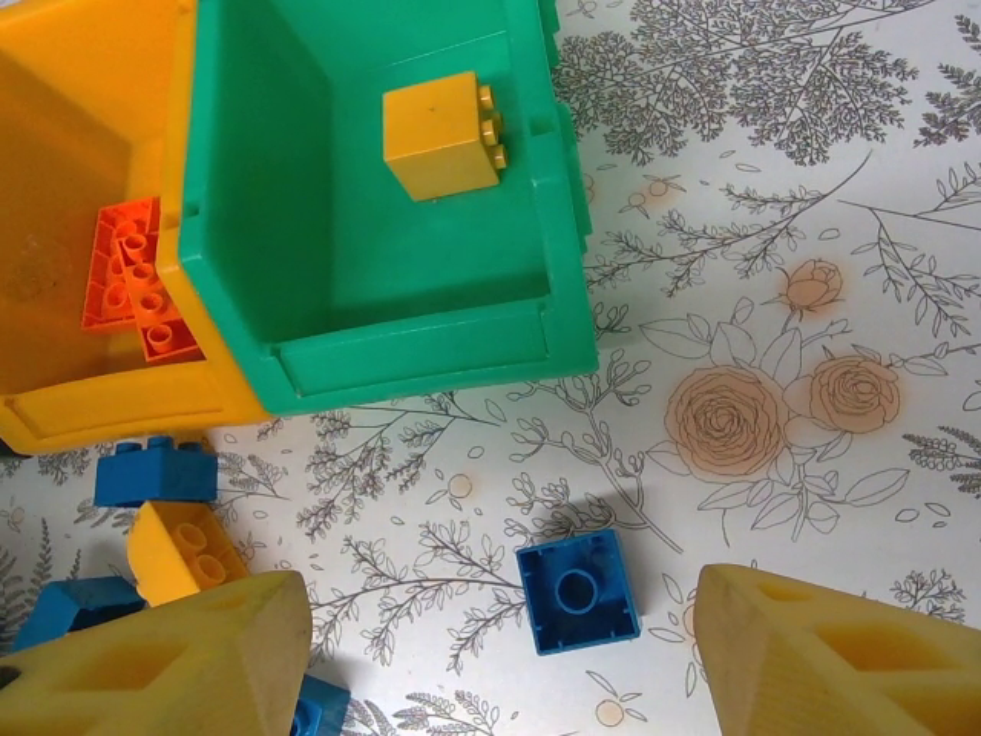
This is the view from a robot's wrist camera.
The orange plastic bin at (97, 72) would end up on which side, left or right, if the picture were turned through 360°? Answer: left
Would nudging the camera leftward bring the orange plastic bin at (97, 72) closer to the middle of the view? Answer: yes
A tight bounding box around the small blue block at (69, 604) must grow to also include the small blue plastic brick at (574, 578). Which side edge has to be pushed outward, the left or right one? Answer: right
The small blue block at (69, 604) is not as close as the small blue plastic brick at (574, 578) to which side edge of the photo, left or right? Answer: right
